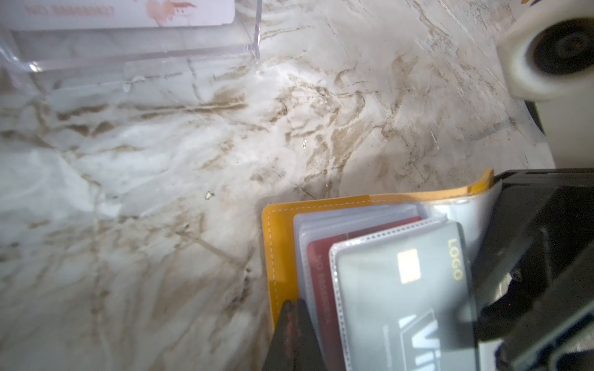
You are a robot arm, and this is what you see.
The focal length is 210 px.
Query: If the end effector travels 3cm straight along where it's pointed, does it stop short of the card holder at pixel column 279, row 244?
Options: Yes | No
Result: No
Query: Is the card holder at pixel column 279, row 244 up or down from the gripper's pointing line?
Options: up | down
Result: up
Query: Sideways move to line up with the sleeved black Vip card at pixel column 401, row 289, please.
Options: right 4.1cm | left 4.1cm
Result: right 4.1cm
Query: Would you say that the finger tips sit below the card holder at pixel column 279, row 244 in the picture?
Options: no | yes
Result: yes
